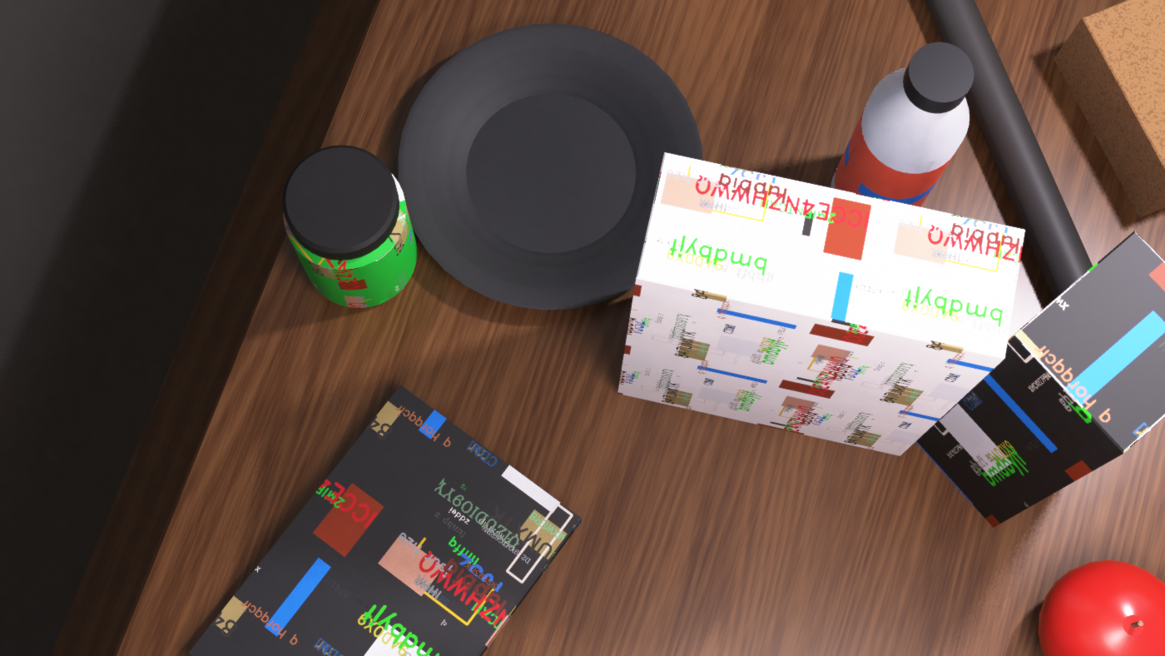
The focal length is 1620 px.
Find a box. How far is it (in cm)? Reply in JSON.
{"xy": [814, 305], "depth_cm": 66.2}
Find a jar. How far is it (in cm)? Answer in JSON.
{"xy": [349, 226], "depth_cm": 78.9}
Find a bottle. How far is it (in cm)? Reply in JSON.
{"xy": [909, 128], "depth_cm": 76.9}
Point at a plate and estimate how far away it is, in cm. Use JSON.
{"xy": [542, 163], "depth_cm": 89.6}
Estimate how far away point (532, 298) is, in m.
0.862
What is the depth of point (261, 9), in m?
1.438
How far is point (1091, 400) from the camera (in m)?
0.659
